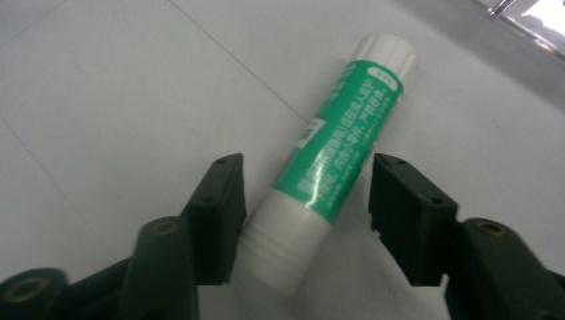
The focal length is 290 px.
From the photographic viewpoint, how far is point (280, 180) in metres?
0.093

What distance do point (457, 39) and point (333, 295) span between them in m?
0.124

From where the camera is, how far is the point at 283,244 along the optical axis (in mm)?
87

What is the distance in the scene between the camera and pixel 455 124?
4.78 inches

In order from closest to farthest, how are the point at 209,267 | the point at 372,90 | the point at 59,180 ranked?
the point at 209,267
the point at 372,90
the point at 59,180

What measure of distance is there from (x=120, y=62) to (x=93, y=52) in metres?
0.014

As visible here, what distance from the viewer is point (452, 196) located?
0.114 meters

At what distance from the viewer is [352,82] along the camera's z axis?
10.0cm

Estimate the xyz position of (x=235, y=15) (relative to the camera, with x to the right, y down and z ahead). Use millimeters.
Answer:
(-22, -69, 138)

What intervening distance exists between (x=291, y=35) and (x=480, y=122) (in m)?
0.091

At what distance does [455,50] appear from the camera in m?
0.130

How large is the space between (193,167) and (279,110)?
0.043 m

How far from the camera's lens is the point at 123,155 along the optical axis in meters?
0.121

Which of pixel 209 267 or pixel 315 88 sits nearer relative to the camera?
pixel 209 267

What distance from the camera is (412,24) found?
0.134 meters

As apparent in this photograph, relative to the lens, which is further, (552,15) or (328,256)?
(552,15)

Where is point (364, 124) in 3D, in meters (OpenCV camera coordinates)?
(0.027, -0.012, 0.095)
